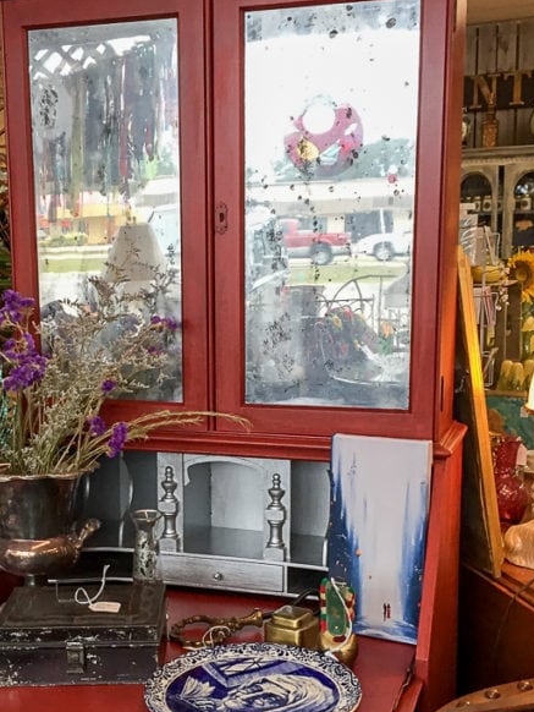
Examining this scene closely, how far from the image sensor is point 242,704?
4.76 feet

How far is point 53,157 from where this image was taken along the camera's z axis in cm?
187

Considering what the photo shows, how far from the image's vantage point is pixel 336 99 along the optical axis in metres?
1.73

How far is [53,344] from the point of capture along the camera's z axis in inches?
72.3

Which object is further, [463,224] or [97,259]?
[463,224]

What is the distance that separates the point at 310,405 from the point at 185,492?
368 mm

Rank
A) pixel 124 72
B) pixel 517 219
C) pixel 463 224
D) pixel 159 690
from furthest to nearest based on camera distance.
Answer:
pixel 517 219, pixel 463 224, pixel 124 72, pixel 159 690

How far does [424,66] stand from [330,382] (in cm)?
54

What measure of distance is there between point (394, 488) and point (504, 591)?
0.48m

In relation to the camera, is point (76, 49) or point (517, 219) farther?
point (517, 219)

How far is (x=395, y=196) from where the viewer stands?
172cm

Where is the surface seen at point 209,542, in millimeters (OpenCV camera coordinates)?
(-116, 376, 1992)

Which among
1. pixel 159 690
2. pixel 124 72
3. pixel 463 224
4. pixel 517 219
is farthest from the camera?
pixel 517 219

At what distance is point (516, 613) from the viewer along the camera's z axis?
6.55 ft

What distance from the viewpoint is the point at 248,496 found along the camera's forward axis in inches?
81.1

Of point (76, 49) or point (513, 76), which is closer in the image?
point (76, 49)

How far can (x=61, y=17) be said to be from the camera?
1822 mm

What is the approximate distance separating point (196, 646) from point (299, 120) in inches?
36.0

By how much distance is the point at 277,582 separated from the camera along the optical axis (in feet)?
6.18

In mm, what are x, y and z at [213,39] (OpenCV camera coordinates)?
(-94, -540, 1756)

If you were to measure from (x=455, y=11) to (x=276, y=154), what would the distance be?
14.2 inches

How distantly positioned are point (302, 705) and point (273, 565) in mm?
459

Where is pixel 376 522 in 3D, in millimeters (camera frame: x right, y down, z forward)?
(189, 288, 1719)
